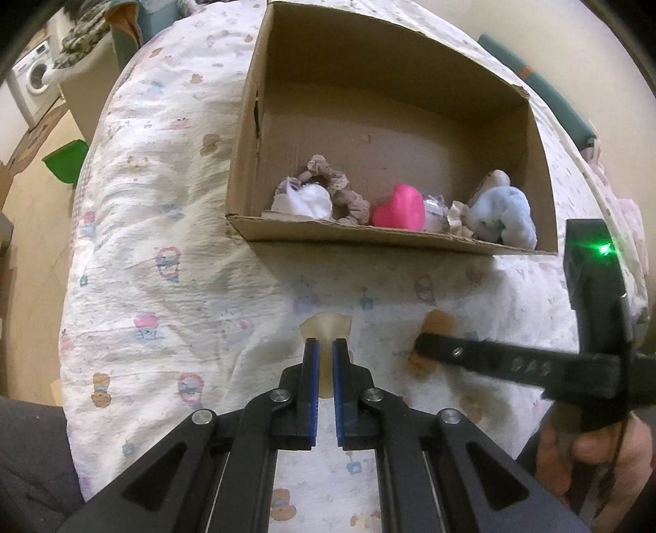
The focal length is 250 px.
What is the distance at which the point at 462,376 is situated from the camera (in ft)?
0.601

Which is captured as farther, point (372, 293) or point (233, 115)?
point (233, 115)

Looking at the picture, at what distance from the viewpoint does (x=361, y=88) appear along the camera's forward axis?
210 millimetres

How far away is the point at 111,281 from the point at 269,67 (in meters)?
0.231

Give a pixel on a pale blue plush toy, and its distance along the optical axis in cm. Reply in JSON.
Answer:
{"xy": [504, 213], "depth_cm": 16.9}

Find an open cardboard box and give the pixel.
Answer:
(246, 164)

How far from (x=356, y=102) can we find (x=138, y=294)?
10.49 inches

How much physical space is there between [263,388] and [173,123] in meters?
0.272

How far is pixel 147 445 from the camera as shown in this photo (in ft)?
0.379

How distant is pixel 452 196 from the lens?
9.41 inches

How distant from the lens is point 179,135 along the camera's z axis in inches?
7.74

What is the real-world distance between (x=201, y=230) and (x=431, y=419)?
18.9 centimetres

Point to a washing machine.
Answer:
(35, 78)

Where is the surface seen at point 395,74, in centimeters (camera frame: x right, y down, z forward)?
(7.0, -20.1, 18.0)

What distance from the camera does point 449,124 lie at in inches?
9.47

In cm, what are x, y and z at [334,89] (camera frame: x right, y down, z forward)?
(1.1, -19.7, 20.9)

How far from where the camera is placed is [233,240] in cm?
17.9

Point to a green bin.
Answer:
(68, 160)

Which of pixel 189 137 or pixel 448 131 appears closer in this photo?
pixel 189 137

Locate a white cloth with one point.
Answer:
(312, 201)

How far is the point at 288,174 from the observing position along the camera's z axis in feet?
0.661

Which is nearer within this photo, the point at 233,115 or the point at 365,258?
the point at 365,258

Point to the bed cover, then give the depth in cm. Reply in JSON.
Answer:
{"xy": [164, 267], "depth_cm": 15.4}
